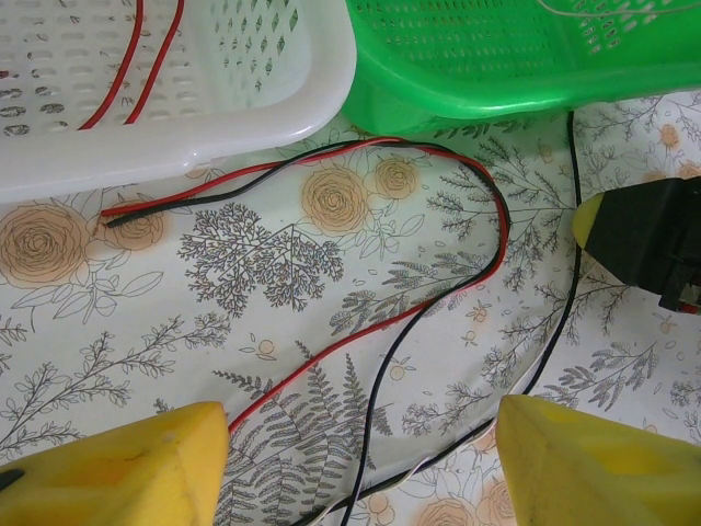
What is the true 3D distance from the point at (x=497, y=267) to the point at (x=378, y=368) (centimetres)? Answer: Just about 9.8 centimetres.
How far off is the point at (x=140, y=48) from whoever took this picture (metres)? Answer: Roughly 0.224 metres.
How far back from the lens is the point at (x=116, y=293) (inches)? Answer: About 8.0 inches.
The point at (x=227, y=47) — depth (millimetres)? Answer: Estimated at 215 millimetres.
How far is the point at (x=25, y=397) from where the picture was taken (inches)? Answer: Roughly 7.3 inches from the viewpoint.
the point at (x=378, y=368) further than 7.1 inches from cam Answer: yes
